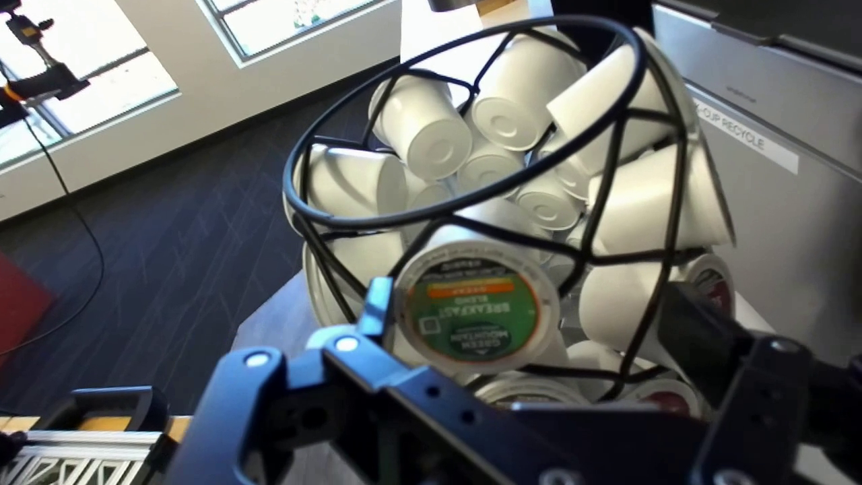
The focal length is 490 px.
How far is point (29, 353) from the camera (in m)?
2.752
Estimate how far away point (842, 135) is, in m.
0.222
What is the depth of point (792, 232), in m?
0.285
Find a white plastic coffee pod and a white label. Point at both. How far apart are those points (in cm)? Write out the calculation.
White plastic coffee pod: pixel (534, 69), depth ≈ 24.1 cm
White label: pixel (716, 118), depth ≈ 31.0 cm
Difference across the image ≈ 12.8 cm
Depth difference = 31.0 - 24.1 = 6.9 cm
Straight-line distance = √(difference across the image² + depth difference²) = √(12.8² + 6.9²) = 14.5 cm
